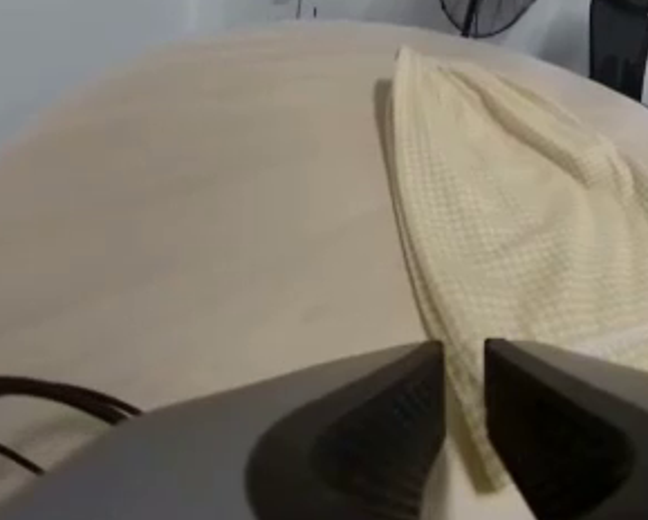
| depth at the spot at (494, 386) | 4 inches |
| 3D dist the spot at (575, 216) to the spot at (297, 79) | 13 inches |
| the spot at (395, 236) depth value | 8 inches |
